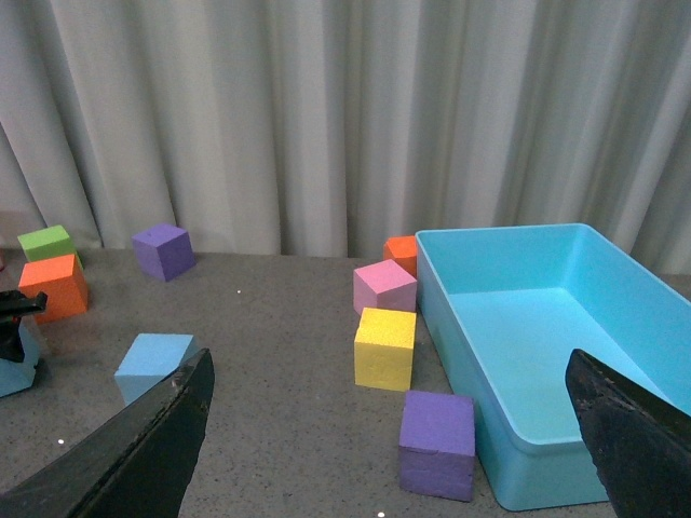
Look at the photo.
Getting the TCP in line with the purple cube near (x=437, y=426) takes 66 millimetres to the right and 220 millimetres down.
